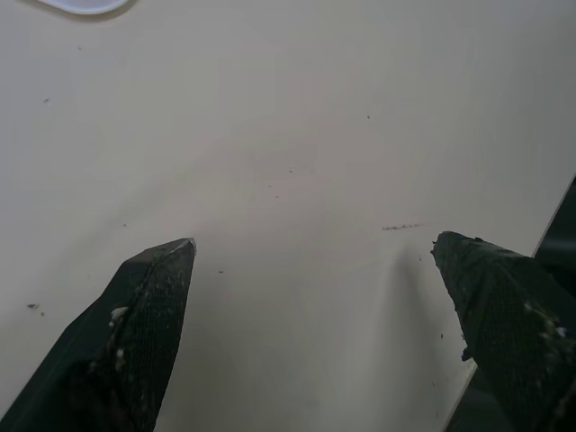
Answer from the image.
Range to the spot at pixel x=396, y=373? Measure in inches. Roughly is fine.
about 4 inches
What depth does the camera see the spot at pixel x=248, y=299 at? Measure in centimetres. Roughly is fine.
about 11 centimetres
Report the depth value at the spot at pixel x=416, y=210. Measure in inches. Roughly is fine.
about 5 inches
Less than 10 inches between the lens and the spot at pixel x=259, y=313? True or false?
true
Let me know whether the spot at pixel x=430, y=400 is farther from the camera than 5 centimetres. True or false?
true
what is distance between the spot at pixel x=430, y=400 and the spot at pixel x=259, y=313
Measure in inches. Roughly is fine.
about 2 inches
